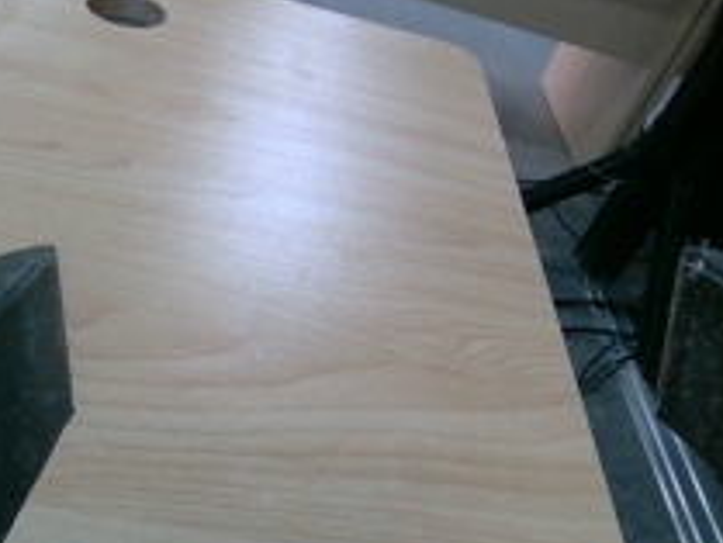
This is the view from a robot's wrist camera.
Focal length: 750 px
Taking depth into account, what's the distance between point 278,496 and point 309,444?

Approximately 0.024 meters.

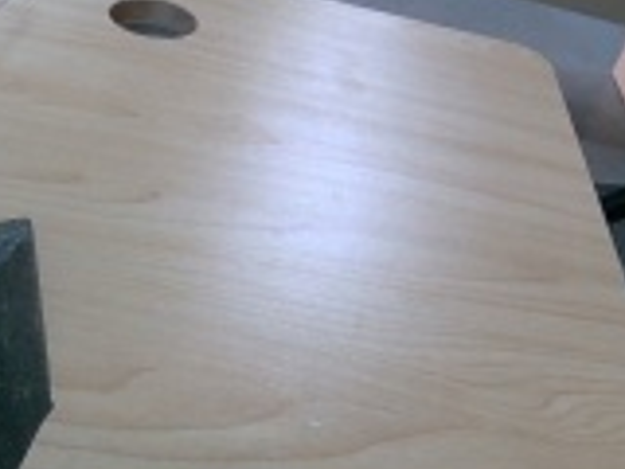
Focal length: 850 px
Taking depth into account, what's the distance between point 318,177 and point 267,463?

Approximately 0.162 meters.

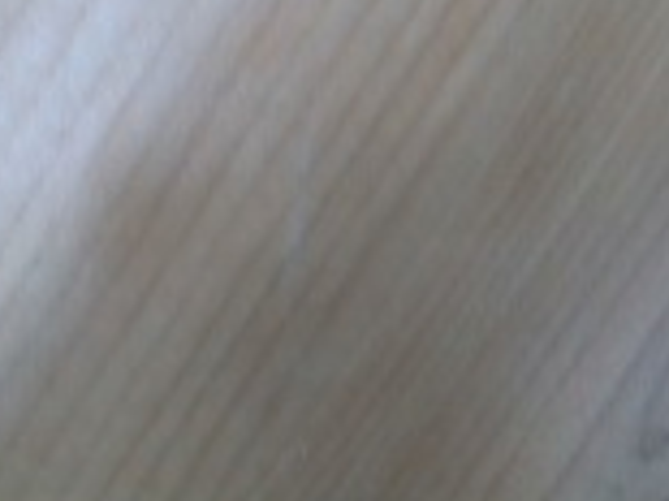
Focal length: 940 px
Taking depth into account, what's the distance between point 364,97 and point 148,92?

Approximately 0.031 meters.

